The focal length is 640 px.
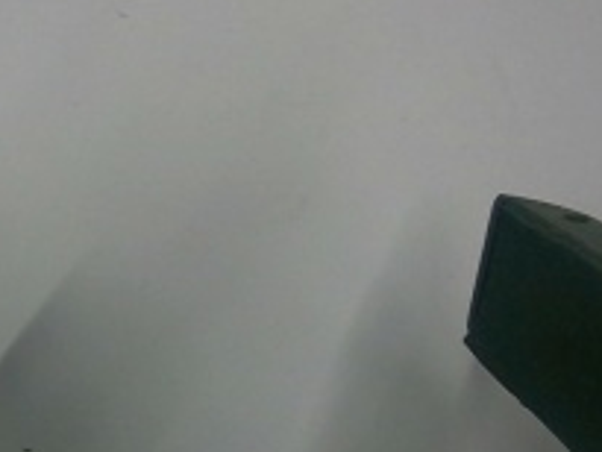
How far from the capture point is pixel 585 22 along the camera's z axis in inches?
6.49

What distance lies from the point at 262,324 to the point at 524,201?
47 millimetres

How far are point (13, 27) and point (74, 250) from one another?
0.199 feet

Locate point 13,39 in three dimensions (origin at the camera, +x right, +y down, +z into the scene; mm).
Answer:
(-65, -43, 137)

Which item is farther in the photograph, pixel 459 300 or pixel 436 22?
pixel 436 22

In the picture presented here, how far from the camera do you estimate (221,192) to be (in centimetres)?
12.6

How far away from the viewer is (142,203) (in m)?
0.122

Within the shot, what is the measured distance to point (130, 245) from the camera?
117mm

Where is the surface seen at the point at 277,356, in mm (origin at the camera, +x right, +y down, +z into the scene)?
(-4, 23, 112)

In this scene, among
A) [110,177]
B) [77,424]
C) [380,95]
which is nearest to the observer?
[77,424]

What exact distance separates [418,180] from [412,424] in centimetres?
4.9

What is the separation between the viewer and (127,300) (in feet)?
0.366

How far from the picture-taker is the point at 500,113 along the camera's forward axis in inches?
5.80

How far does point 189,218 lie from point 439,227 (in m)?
0.048

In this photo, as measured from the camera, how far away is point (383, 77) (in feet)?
0.483

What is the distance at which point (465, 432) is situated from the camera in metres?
0.111

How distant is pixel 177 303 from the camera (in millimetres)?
113

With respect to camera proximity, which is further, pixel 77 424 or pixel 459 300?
pixel 459 300

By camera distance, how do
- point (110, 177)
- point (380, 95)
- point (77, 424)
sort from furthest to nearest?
point (380, 95) > point (110, 177) > point (77, 424)

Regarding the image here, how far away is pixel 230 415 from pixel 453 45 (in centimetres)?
9.9

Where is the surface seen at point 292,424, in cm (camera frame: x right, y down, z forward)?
(-0.2, 3.3, 10.6)

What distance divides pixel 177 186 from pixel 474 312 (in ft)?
0.195
